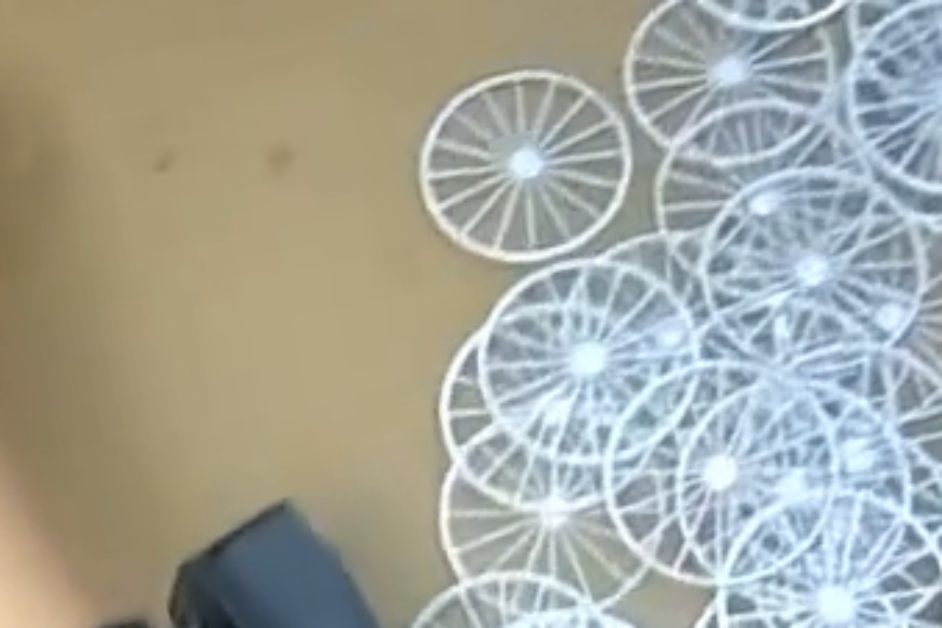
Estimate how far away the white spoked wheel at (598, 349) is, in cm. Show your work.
Endpoints: (649, 271), (506, 435)
Physical size ≈ 5.1 cm
Apparent size = √((649 - 506)² + (435 - 271)²) = 218 px
Focal length ≈ 1670 px
Distance from the camera = focal length × physical size / apparent size = 1670 × 5.1 / 218 = 39.1 cm
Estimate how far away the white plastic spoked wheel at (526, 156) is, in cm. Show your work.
Endpoints: (417, 165), (633, 165)
Physical size ≈ 5.3 cm
Apparent size = 633 - 417 = 216 px
Distance from the camera = focal length × physical size / apparent size = 1670 × 5.3 / 216 = 41.0 cm
